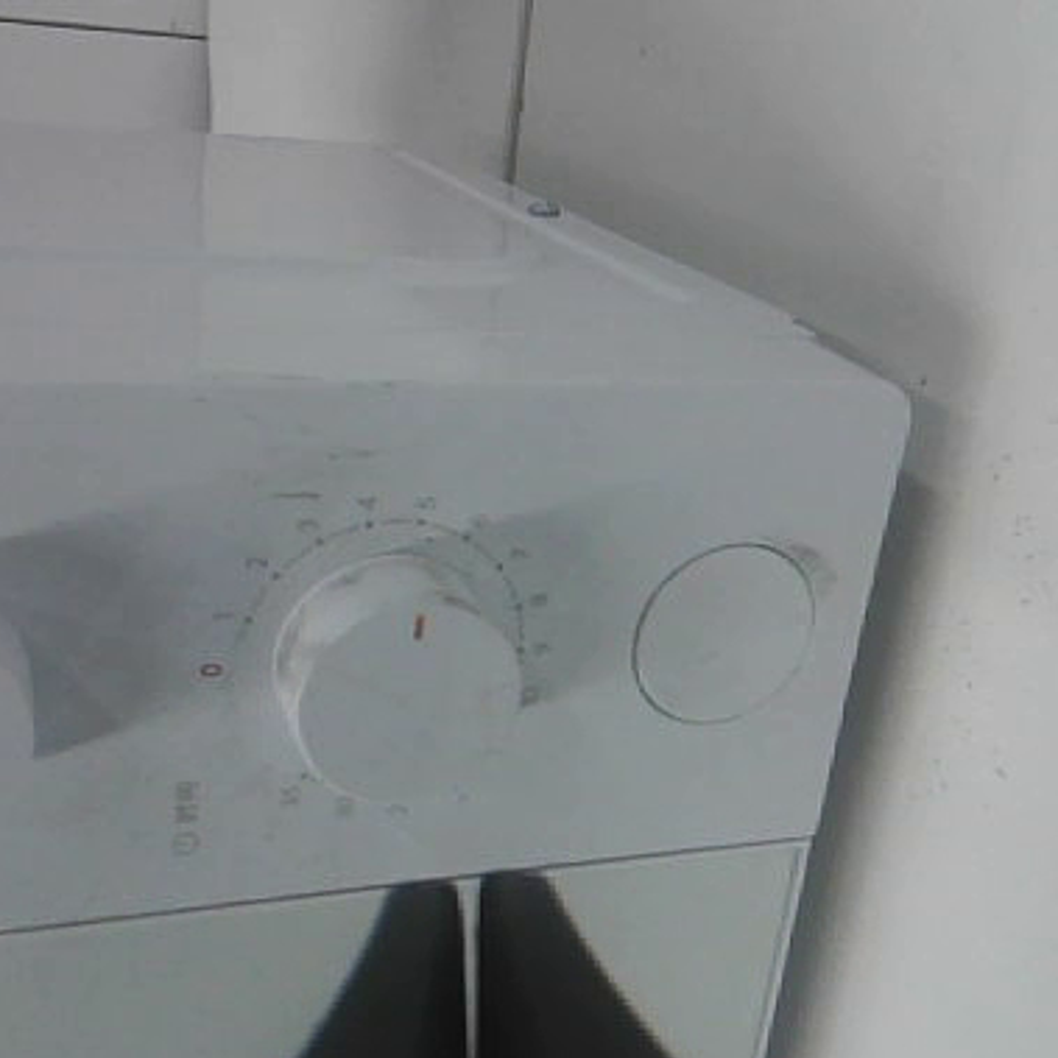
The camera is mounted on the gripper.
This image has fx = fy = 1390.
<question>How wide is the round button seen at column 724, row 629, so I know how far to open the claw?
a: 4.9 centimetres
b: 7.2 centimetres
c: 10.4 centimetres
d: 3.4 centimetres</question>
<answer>d: 3.4 centimetres</answer>
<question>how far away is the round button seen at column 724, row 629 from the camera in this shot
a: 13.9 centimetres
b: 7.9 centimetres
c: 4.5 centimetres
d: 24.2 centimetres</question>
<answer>d: 24.2 centimetres</answer>
